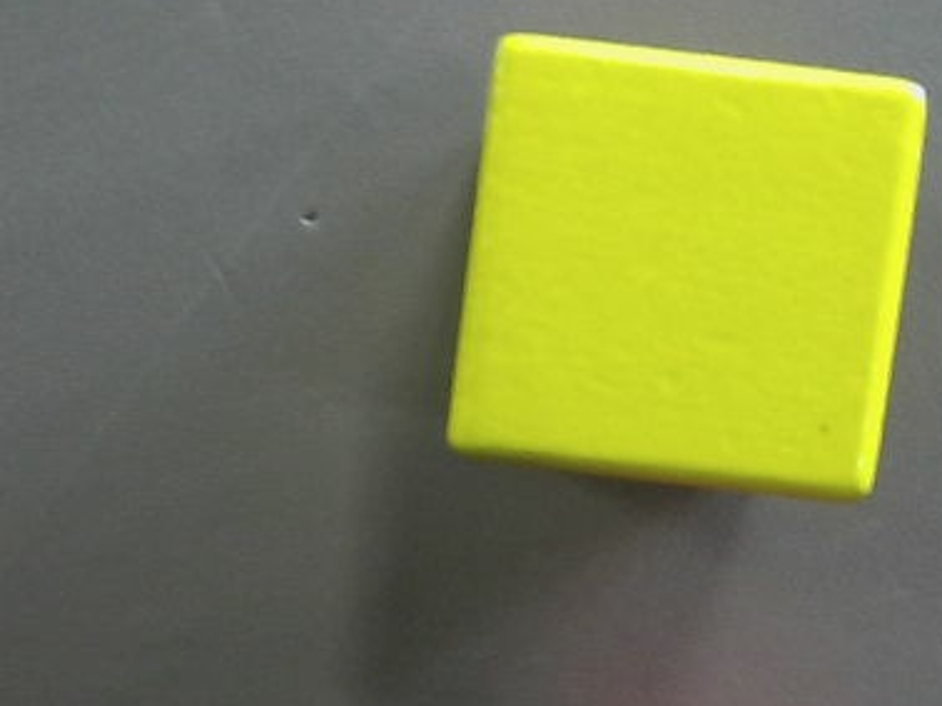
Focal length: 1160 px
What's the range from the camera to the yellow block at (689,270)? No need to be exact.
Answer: Approximately 13 cm.
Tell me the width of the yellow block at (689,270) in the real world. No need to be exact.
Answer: 5 cm or so.
